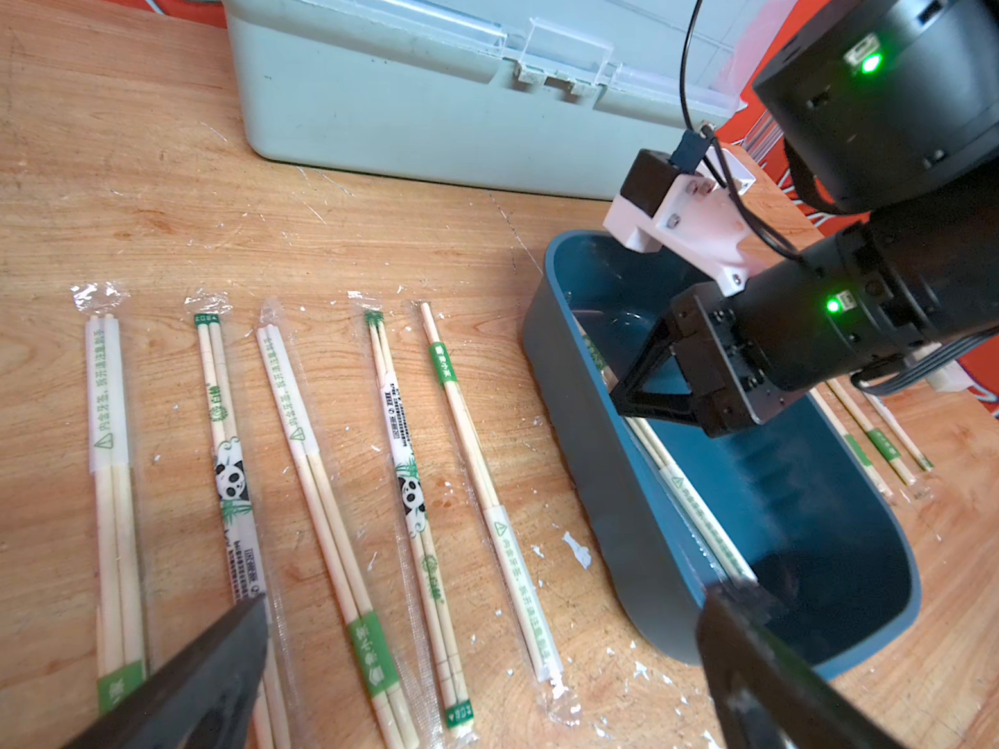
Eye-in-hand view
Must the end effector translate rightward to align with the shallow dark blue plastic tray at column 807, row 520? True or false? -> true
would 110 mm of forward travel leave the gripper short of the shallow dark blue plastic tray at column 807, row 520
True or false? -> true
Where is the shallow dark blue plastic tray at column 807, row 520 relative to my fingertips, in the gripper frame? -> 207 mm right; 111 mm down; 140 mm forward
